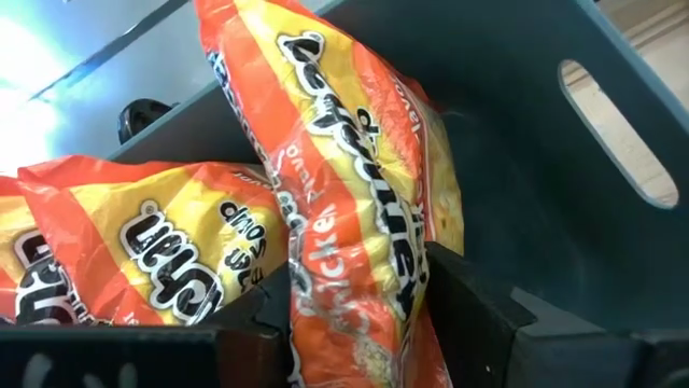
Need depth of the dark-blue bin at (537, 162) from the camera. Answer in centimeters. 14.9 cm, roughly.
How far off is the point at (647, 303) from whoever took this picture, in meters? Somewhere near 0.130 m.
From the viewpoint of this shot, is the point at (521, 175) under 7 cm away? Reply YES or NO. NO.
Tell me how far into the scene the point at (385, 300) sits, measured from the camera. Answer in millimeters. Somewhere near 66 mm.
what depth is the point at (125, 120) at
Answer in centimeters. Approximately 18.6 cm.
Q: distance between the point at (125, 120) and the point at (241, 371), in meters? approx 0.191 m
